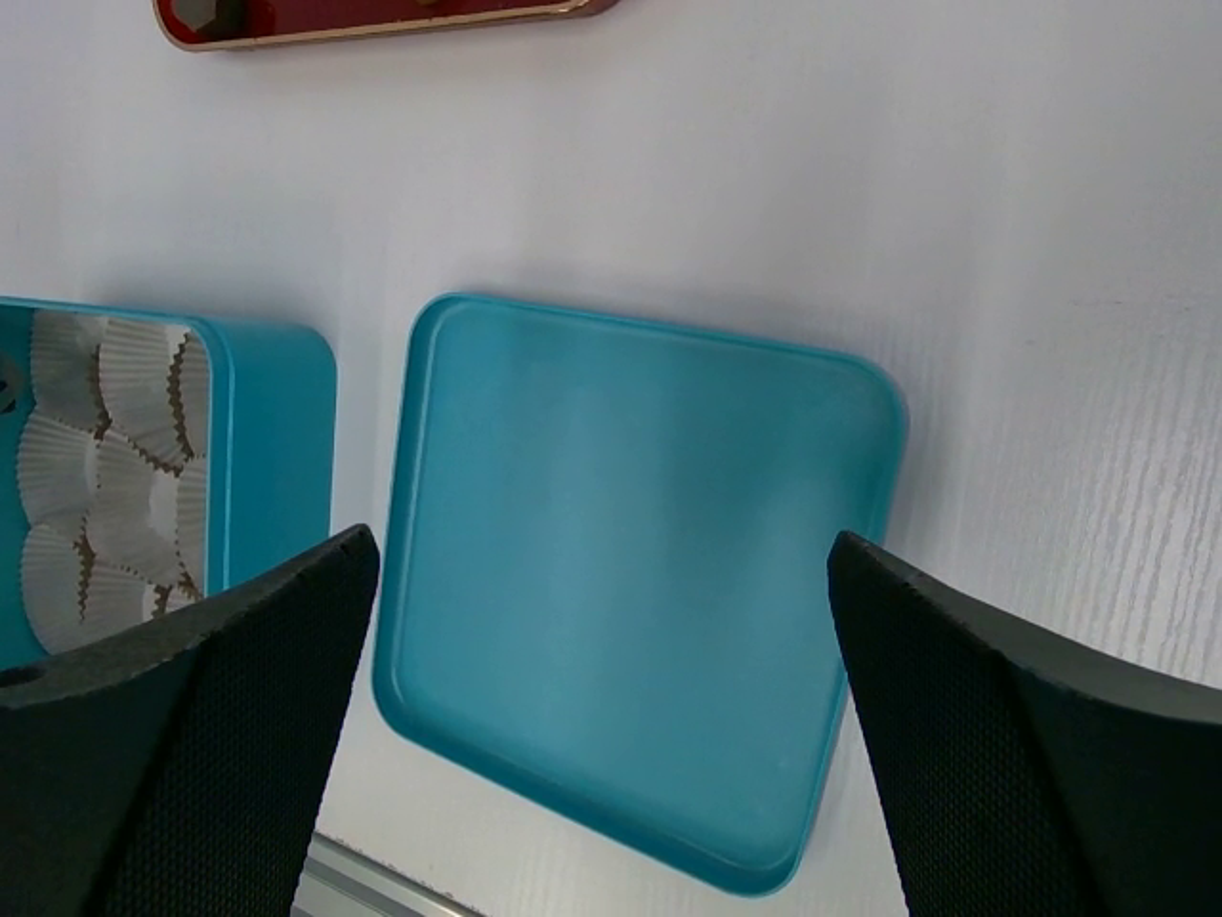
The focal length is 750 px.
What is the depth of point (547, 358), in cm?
27.8
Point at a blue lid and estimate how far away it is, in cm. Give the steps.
Position in the image: (625, 495)
Edges: (578, 820), (669, 324)
Size in pixels = √((669 - 578)² + (820 - 324)²) = 504 px
Real size ≈ 18.8 cm
Depth = focal length · real size / size in pixels = 750 · 18.8 / 504 = 28.0 cm
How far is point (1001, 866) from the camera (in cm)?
8.4
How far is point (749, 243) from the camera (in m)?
0.24
